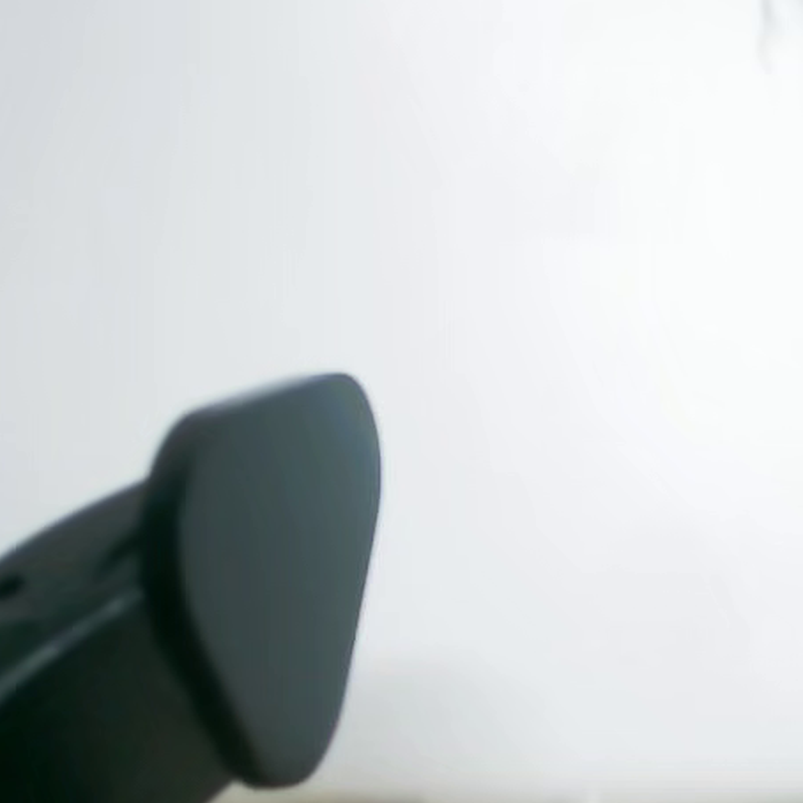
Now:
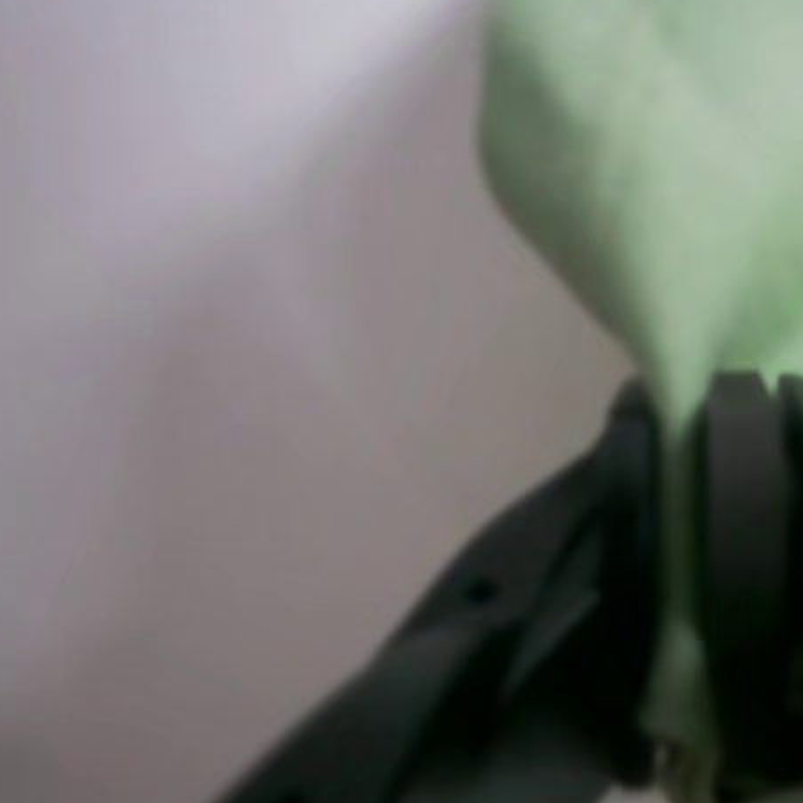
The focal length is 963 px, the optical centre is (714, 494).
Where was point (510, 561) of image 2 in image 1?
on the gripper
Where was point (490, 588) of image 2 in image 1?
on the gripper
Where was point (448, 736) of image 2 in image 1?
on the gripper
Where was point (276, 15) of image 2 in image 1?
out of view
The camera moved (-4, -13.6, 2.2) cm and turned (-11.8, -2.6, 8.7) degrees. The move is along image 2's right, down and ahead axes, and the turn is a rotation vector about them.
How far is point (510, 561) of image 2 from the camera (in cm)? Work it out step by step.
Same point in image 1: it moves with the camera, so can't triangulate
Depth: about 9.1 cm
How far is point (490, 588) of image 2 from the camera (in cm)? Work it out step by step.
Same point in image 1: it moves with the camera, so can't triangulate
Depth: about 8.9 cm
